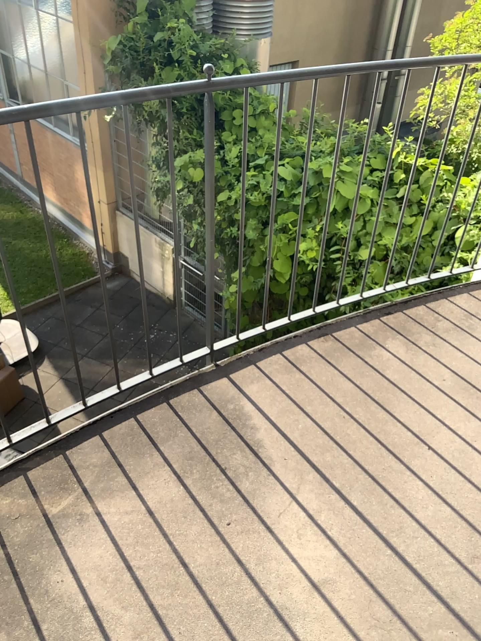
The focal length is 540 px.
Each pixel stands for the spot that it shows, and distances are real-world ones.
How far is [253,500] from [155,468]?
0.32 metres

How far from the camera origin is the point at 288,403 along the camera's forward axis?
1938mm

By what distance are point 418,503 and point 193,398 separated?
0.82 metres

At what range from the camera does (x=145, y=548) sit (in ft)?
4.83

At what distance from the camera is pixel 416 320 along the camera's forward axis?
92.2 inches

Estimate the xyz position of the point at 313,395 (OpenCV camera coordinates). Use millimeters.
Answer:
(264, 284, 1977)

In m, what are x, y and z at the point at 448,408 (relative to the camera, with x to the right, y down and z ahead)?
(0.75, 0.33, 1.95)

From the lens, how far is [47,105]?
123cm

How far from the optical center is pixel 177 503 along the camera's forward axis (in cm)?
159

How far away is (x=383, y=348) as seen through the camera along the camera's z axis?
220 centimetres

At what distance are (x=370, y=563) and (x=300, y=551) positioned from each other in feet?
0.64

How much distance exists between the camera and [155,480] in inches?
64.8

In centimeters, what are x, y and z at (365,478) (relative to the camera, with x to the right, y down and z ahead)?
(39, 51, 170)

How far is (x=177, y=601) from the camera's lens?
137 cm

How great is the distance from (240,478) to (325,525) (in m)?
0.29

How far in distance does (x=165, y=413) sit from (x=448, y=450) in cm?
97

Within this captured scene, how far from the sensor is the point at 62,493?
160 centimetres

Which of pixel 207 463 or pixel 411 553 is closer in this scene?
pixel 411 553

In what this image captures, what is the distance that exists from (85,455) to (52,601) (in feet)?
1.48
